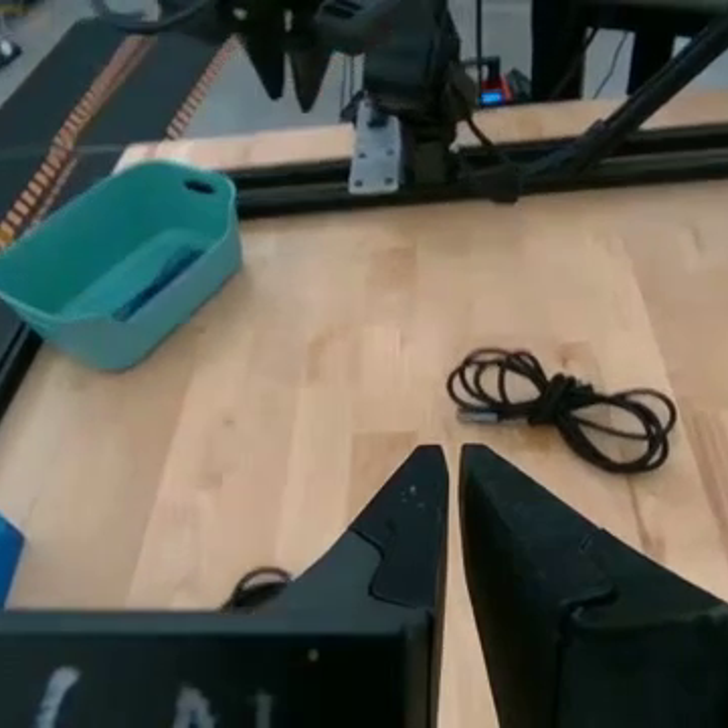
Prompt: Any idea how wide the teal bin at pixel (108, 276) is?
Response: About 21.4 centimetres.

